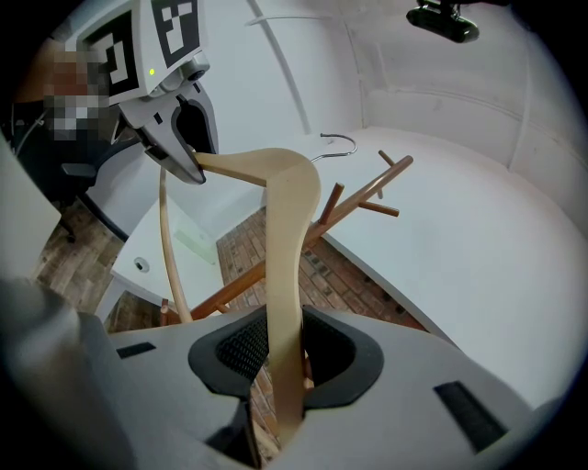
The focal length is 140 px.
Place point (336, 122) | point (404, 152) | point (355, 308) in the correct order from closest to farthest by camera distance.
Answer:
point (355, 308)
point (404, 152)
point (336, 122)

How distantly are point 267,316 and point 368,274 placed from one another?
544 millimetres

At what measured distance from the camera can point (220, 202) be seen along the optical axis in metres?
1.08

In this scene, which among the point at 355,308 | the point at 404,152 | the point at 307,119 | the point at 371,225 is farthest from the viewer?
the point at 307,119

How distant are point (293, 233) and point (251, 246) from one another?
93.0cm

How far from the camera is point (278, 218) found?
106 millimetres

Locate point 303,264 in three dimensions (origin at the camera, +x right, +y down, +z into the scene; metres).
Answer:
(0.054, 0.161, 0.733)

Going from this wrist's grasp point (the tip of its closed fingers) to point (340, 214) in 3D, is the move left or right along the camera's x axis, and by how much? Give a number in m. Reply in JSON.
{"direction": "right", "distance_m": 0.108}

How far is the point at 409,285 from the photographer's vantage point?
375 mm

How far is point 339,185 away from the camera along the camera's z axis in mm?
224

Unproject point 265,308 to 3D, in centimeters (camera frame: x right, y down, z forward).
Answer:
(-2.1, 5.4, 9.4)

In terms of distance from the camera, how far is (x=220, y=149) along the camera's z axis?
2.989ft

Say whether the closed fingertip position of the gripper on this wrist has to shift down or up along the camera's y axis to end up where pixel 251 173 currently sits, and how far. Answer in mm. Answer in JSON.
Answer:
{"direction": "up", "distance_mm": 109}

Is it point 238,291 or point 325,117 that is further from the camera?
point 325,117

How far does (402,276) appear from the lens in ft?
1.31

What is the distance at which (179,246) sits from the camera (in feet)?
2.09

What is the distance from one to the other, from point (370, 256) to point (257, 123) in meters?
1.22

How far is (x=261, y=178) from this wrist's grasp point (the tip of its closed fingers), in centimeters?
10.6

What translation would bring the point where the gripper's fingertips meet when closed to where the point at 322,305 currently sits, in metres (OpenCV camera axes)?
(0.132, 0.256, 0.460)

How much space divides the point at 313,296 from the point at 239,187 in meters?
1.02

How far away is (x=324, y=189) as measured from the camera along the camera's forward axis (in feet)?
2.83

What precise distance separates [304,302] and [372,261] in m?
0.35

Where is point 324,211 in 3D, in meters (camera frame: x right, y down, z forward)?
(0.061, -0.045, 0.264)

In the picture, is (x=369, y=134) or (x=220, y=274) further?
(x=369, y=134)

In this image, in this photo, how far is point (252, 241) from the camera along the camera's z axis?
3.299 ft

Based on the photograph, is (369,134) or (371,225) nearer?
(371,225)

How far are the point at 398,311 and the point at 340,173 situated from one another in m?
0.90
